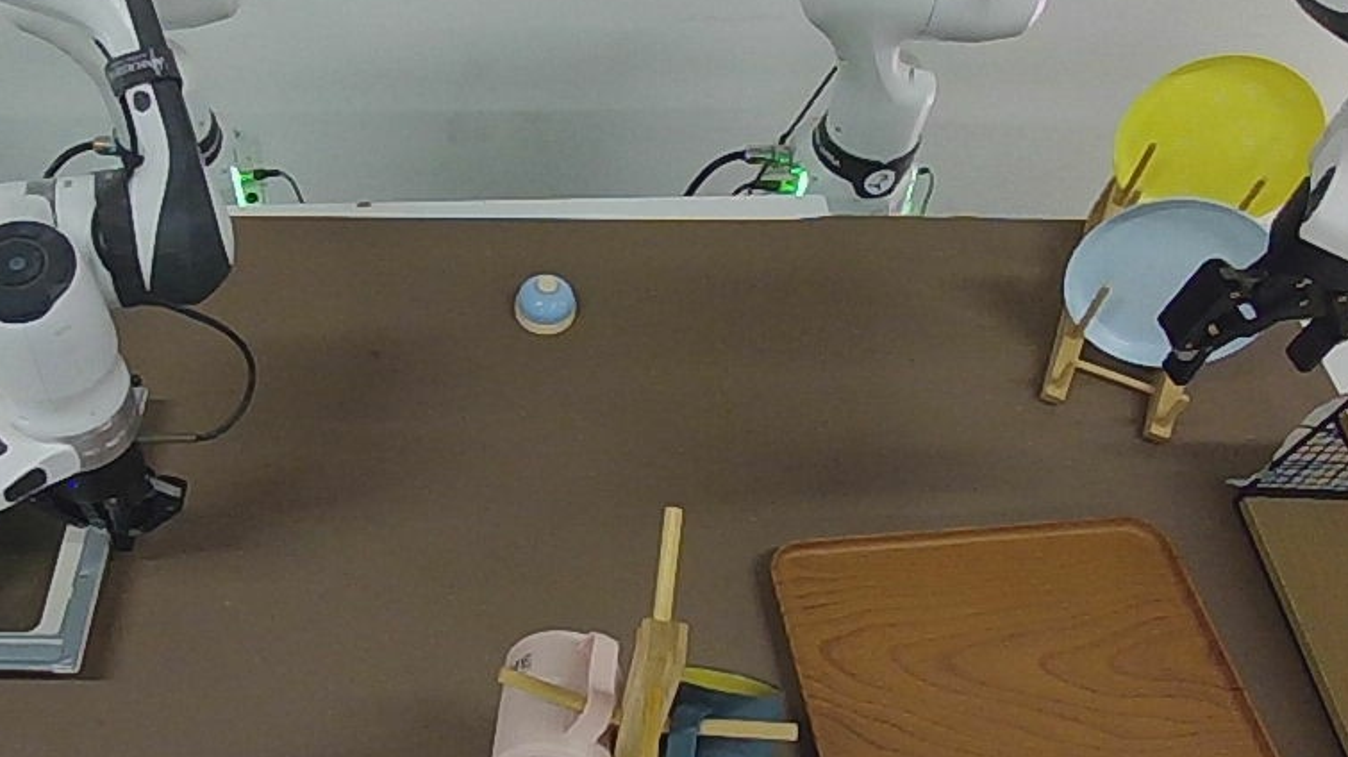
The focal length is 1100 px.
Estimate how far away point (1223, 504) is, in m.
1.04
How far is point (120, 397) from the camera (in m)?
0.77
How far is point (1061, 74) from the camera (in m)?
1.86
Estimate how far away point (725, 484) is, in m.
1.04
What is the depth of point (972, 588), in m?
0.97
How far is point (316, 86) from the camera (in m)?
1.83
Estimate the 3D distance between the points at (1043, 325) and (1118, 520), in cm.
23.9
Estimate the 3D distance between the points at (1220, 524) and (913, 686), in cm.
36.6
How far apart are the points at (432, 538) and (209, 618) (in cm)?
20.7
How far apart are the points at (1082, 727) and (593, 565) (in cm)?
42.3
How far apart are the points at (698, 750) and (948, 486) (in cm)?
49.7
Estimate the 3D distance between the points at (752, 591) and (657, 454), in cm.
16.6
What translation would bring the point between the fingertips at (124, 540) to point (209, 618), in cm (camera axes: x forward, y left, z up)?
-1.5, -8.0, -6.7
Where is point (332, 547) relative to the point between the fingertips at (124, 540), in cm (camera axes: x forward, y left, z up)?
2.7, -18.0, -0.9
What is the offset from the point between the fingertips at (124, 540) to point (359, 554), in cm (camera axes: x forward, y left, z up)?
2.4, -20.4, -1.5
